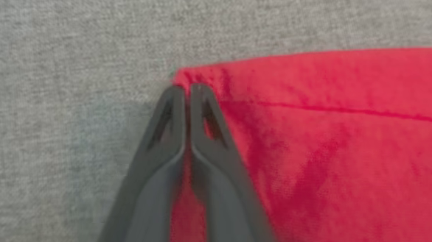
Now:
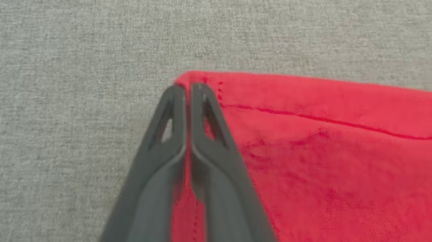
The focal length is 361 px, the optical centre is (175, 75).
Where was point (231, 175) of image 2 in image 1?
on the gripper
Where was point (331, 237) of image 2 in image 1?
out of view
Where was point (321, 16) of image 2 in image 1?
out of view
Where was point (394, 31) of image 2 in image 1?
out of view
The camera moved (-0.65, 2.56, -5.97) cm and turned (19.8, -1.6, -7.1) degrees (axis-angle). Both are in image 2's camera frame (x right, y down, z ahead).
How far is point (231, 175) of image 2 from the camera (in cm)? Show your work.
Same point in image 1: it moves with the camera, so can't triangulate
Depth by eye ≈ 7.1 cm
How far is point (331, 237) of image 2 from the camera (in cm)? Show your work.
Same point in image 1: out of view, so can't triangulate
Depth by eye ≈ 11.9 cm
